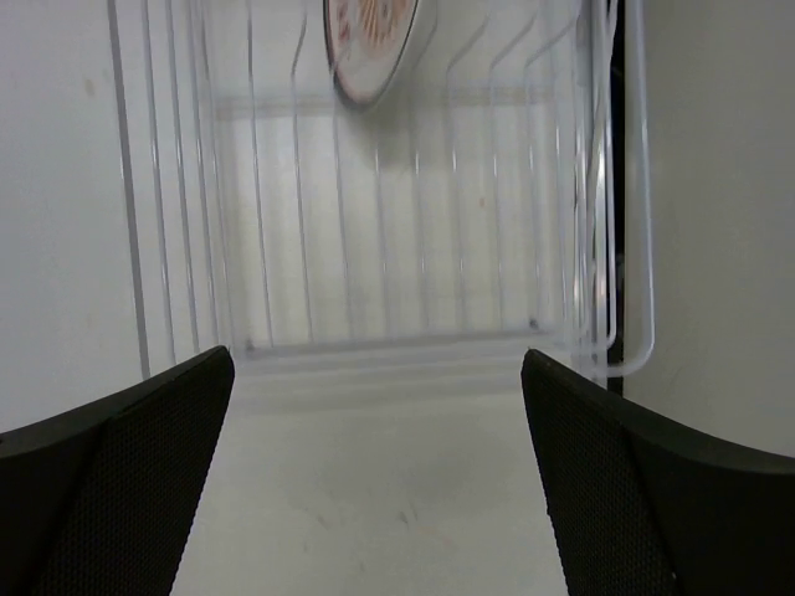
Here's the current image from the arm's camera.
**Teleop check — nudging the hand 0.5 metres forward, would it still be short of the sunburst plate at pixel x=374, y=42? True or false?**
False

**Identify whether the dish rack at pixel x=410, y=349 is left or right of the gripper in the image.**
right

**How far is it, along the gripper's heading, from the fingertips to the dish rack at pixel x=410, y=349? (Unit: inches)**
5.7

